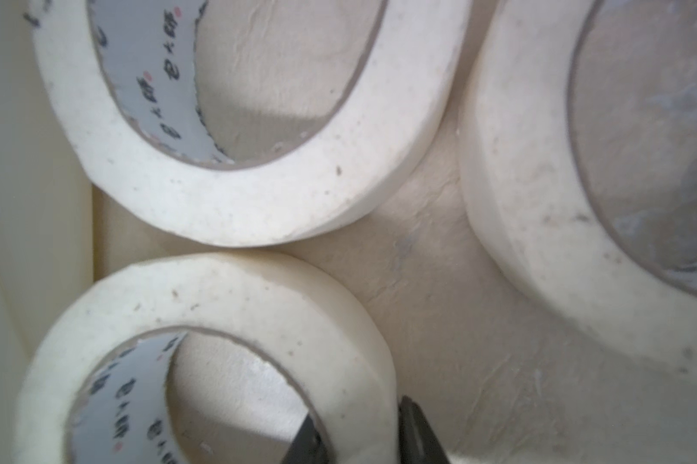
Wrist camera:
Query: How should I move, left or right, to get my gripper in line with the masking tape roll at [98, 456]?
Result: Hmm, left.
